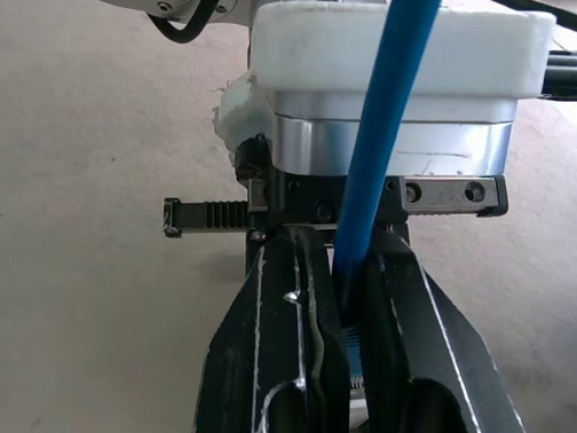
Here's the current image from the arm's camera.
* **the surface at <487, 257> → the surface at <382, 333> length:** 12.9 centimetres
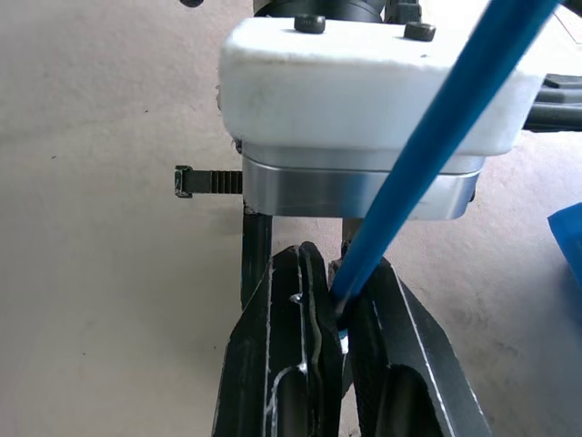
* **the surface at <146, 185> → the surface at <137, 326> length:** 6.8 centimetres
